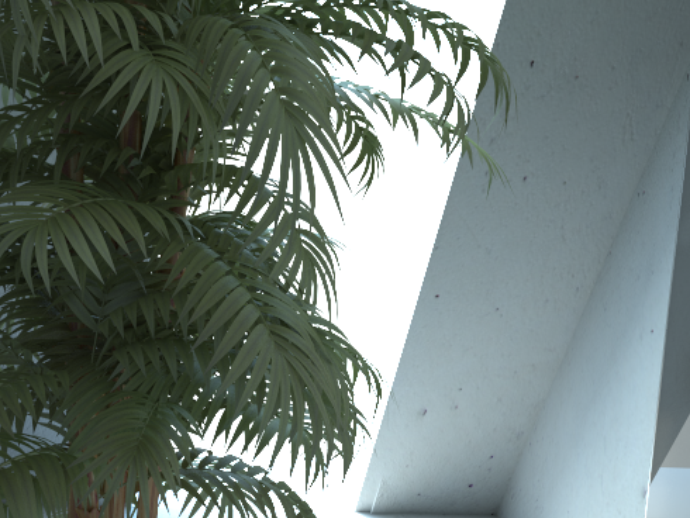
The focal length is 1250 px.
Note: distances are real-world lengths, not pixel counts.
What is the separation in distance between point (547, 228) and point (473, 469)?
94 centimetres

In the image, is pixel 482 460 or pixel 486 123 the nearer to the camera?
pixel 486 123

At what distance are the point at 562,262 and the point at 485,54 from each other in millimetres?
1563

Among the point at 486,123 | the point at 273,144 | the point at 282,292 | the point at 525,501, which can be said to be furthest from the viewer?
the point at 525,501

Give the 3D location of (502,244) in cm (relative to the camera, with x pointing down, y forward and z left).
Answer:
(-4, 302, -38)

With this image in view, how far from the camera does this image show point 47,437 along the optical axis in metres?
3.35

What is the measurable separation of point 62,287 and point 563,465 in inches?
79.1

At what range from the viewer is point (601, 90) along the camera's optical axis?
2.73m

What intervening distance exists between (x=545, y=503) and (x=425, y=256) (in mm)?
822

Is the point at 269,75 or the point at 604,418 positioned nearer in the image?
the point at 269,75

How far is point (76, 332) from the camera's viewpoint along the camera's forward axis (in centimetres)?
163

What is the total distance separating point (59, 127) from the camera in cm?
149

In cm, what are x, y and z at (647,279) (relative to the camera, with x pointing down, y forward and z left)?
(5, 285, -68)

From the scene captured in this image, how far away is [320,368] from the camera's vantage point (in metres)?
1.30

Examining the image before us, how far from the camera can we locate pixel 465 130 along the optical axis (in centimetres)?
154

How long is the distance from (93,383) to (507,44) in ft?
4.62

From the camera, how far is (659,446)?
8.96 ft

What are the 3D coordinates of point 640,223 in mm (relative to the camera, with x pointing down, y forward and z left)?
(-82, 2902, -680)

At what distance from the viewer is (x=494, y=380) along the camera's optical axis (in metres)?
3.37

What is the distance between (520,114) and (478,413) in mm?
1024

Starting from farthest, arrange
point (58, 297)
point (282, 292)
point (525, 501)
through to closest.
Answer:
point (525, 501) > point (58, 297) > point (282, 292)

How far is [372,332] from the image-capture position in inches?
143

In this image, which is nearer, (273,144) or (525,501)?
(273,144)
